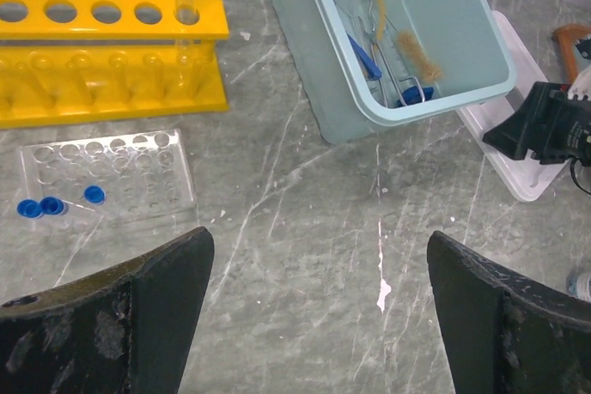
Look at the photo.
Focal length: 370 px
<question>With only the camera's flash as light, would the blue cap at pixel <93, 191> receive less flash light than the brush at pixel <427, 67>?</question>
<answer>no</answer>
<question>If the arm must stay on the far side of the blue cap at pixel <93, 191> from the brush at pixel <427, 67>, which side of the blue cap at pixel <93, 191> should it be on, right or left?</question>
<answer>left</answer>
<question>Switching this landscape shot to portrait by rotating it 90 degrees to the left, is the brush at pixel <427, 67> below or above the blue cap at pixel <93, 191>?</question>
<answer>above</answer>
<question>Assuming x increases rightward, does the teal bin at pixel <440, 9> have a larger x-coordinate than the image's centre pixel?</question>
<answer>yes</answer>
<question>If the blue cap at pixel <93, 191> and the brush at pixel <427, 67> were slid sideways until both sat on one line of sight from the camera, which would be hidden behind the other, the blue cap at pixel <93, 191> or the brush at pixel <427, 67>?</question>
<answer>the brush</answer>
